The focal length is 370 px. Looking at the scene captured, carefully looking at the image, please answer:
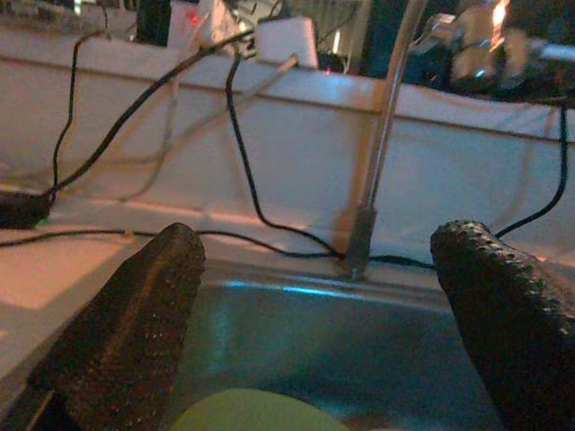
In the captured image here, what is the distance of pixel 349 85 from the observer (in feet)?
1.275

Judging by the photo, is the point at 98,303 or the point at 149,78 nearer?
the point at 98,303

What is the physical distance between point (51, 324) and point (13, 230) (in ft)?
0.675

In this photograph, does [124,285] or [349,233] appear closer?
[124,285]

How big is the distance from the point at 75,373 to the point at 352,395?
17.00 inches

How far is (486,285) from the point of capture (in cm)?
7.6

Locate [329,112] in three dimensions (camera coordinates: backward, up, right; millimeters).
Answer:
(-407, 116, 44)

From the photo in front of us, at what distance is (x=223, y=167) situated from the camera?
1.438 ft

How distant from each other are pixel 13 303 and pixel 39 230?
153mm

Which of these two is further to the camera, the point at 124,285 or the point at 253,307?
the point at 253,307

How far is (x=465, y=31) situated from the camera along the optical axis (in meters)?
0.206

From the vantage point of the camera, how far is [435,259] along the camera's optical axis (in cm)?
9.9

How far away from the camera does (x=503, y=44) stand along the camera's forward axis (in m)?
0.199

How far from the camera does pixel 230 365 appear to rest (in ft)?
1.350

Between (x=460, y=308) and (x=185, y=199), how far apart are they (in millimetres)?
416

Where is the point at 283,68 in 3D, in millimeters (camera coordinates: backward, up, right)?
(-371, 151, -7)

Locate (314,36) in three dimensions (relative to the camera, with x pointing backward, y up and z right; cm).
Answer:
(-37.3, 18.6, 2.4)

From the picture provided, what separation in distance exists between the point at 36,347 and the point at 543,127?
0.529 m

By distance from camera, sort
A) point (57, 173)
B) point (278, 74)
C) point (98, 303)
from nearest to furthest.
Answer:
1. point (98, 303)
2. point (278, 74)
3. point (57, 173)

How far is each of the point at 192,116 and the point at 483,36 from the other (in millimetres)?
307

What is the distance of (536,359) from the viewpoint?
0.062 m

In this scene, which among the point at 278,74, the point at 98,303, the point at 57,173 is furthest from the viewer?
the point at 57,173

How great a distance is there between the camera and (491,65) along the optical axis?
0.199m
